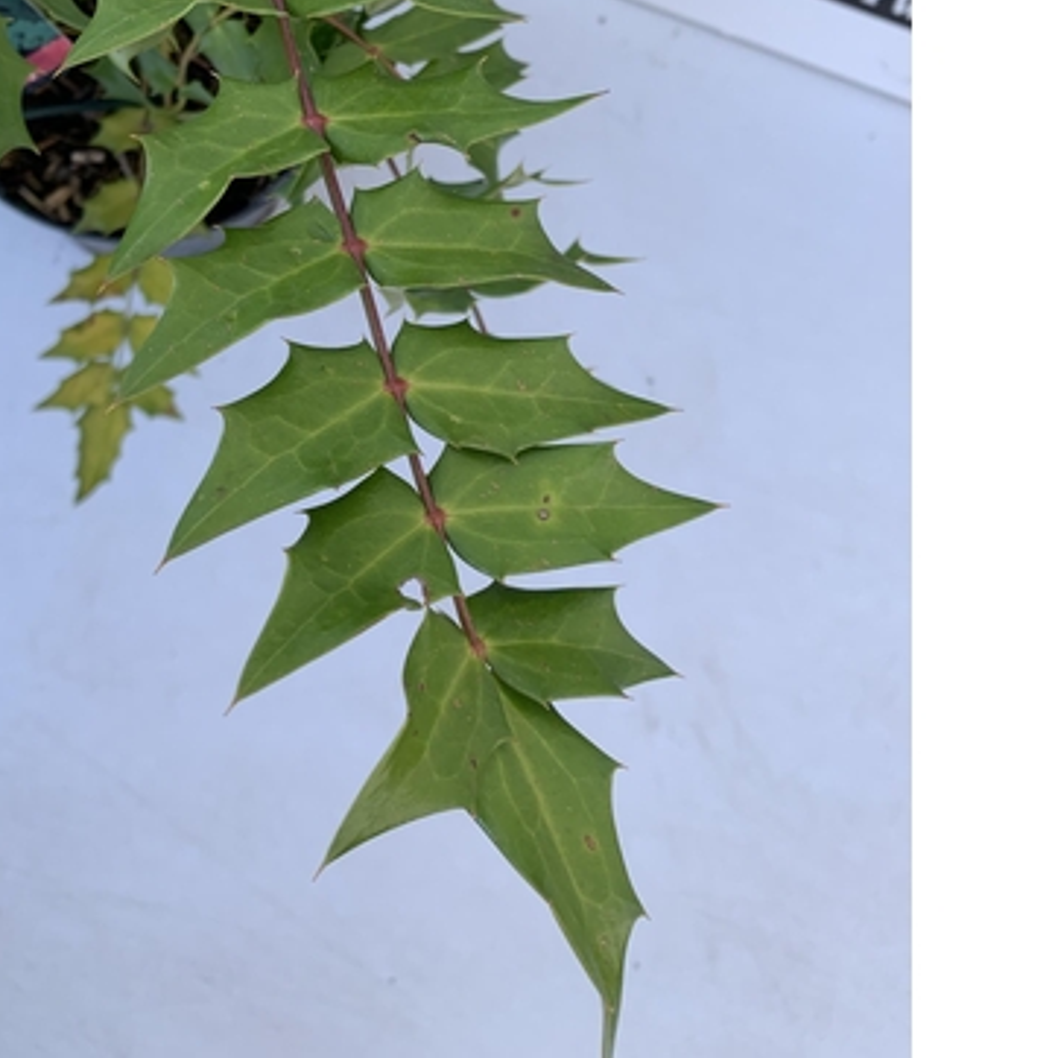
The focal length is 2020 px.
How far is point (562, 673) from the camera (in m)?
0.442
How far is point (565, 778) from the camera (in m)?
0.430
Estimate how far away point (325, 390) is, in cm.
45.2
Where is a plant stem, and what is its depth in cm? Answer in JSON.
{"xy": [320, 130], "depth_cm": 47.1}
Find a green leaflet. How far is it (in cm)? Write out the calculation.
Pixel: (550, 507)
Edge pixels: (436, 501), (714, 507)
Size in the image = √((714 − 436)² + (507 − 501)²) = 278 px
True size ≈ 6.2 cm
Depth = focal length × true size ÷ size in the image = 2020 × 6.2 ÷ 278 = 45.1 cm
